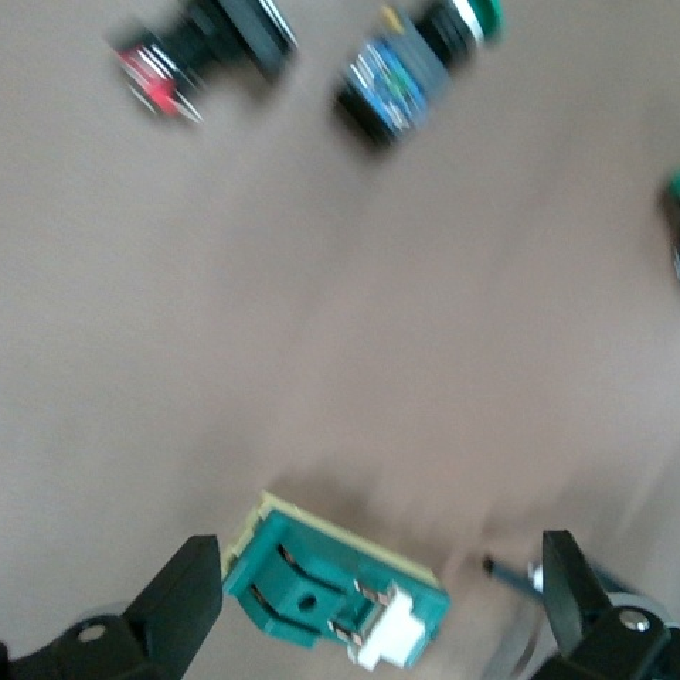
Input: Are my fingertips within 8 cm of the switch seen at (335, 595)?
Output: no
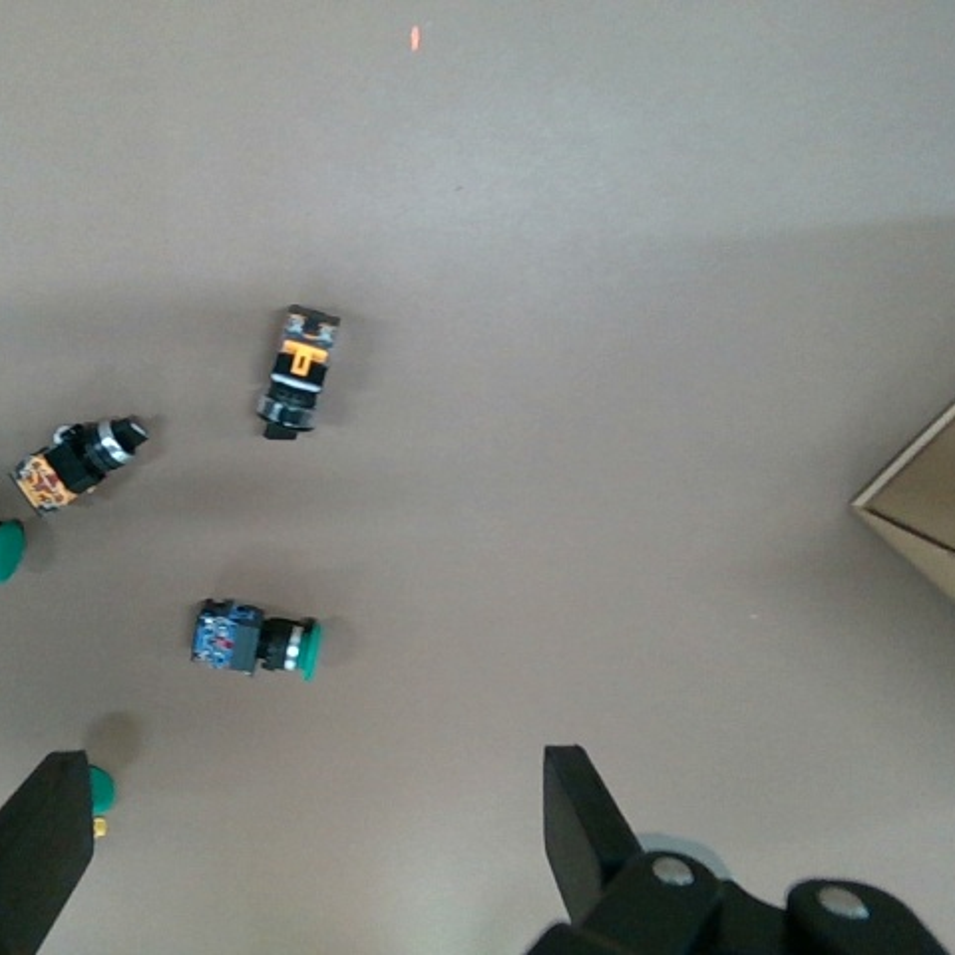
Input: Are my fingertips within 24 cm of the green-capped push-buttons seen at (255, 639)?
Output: no
